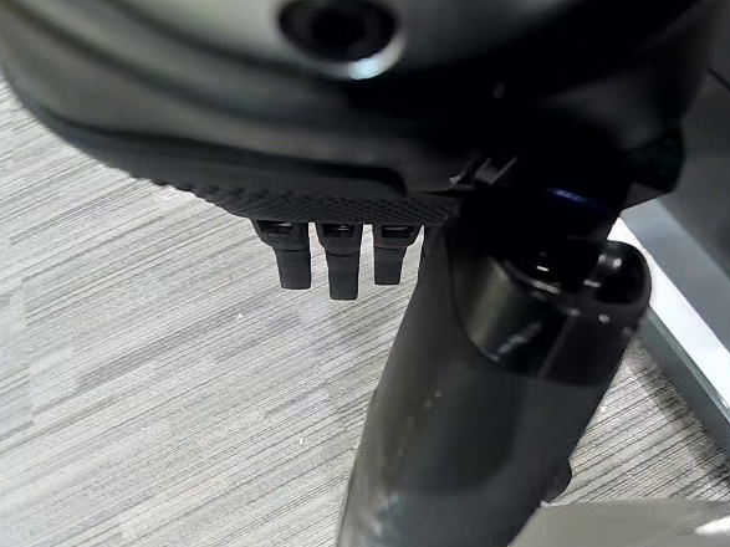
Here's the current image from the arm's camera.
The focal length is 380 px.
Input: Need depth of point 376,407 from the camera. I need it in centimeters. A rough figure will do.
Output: 7cm.
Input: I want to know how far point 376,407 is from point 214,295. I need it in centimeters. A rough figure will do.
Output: 62cm.
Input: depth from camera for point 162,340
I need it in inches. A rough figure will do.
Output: 24in.
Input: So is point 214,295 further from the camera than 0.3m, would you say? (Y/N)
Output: Y.
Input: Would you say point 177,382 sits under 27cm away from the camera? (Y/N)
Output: N.
